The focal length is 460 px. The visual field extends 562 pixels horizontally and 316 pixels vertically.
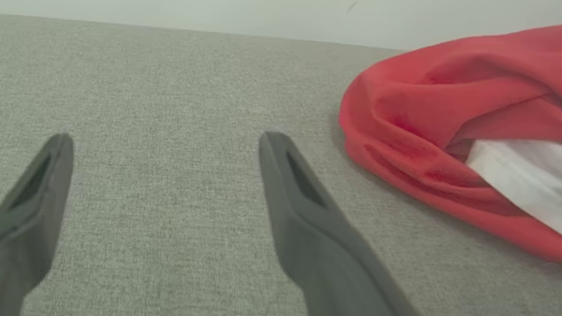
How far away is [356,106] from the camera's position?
31.2cm

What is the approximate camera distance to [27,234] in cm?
7.2

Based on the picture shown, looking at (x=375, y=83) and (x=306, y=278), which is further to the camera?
(x=375, y=83)

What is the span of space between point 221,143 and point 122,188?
7.4cm

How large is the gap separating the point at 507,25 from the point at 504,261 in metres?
0.557

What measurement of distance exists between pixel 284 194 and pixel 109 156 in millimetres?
192

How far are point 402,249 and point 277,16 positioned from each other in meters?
0.469

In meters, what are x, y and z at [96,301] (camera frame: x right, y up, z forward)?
(-0.079, -0.064, 0.190)

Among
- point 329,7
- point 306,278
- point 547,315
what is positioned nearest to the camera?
point 306,278

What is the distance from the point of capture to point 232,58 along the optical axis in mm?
407

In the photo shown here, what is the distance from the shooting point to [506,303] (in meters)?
0.251

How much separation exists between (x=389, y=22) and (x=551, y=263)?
48.3cm

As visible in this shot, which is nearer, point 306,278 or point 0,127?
point 306,278

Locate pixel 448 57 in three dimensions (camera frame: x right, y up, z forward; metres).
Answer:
(0.100, 0.062, 0.307)

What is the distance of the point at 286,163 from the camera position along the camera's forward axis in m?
0.100

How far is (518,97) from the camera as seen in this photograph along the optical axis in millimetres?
281

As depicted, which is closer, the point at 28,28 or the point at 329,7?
the point at 28,28

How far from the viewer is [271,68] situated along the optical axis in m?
0.401

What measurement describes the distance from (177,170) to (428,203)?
140 millimetres

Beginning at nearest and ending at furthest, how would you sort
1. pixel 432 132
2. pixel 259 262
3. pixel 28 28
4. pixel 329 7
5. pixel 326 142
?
1. pixel 259 262
2. pixel 432 132
3. pixel 326 142
4. pixel 28 28
5. pixel 329 7

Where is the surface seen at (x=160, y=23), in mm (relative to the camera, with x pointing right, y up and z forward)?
(-165, 190, 618)

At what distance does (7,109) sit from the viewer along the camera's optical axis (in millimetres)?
272

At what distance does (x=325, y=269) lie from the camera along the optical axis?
0.080m
